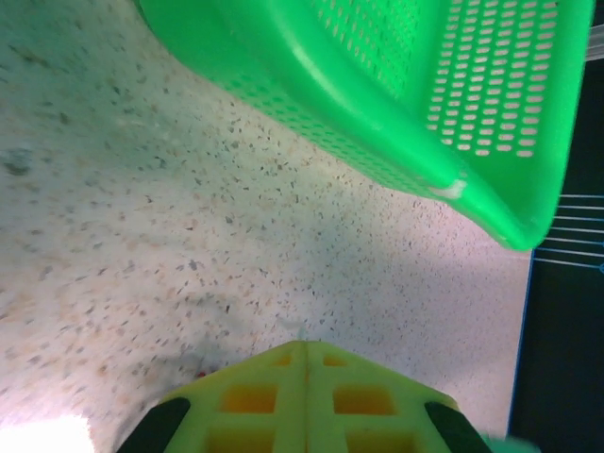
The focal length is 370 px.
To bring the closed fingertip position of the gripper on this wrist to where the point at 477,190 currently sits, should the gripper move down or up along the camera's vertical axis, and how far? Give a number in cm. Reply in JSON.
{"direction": "up", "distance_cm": 4.6}

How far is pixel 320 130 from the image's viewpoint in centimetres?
15.3

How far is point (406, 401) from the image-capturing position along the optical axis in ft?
0.208

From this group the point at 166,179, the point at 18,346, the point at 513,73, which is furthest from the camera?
the point at 513,73

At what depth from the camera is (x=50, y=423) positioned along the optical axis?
4.94 inches

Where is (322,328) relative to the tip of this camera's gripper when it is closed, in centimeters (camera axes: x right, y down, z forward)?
(1.1, 2.9, 13.2)

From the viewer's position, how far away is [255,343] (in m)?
0.188

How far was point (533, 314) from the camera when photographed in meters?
0.599

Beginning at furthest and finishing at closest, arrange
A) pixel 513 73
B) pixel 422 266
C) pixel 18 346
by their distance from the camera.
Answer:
1. pixel 422 266
2. pixel 513 73
3. pixel 18 346

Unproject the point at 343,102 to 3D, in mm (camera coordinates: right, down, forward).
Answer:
(9, -26, 76)

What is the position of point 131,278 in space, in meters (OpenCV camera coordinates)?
(-0.066, 0.020, 0.141)

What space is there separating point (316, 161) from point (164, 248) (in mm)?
99

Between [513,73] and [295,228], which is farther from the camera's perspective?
[513,73]

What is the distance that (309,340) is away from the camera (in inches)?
8.55

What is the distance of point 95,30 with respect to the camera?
0.413 ft

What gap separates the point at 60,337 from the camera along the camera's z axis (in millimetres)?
126

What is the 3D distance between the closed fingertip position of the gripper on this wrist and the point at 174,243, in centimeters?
8.5

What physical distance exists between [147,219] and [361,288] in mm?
155

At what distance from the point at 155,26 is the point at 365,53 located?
0.449 ft

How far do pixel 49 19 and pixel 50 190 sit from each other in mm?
54

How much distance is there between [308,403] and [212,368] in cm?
12.1

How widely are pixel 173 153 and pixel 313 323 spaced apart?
4.98 inches

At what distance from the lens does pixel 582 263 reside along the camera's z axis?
0.567 metres

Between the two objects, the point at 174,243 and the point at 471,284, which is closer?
the point at 174,243

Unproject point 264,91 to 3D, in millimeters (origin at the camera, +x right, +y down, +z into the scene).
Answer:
(-13, -46, 126)

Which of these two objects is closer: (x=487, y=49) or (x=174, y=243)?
(x=174, y=243)

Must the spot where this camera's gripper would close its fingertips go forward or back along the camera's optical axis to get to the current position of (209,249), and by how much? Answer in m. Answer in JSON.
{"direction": "forward", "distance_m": 0.072}
